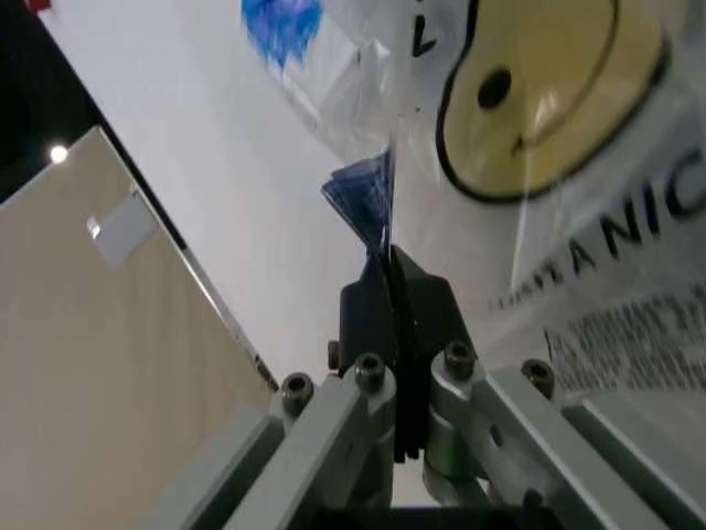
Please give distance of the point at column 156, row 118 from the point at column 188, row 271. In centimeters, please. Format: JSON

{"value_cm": 145.7}

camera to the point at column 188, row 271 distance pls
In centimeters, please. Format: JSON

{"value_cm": 203.5}

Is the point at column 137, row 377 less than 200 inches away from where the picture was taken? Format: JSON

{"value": true}

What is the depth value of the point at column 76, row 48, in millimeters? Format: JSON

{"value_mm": 832}

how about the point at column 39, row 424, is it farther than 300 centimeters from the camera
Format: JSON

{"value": false}

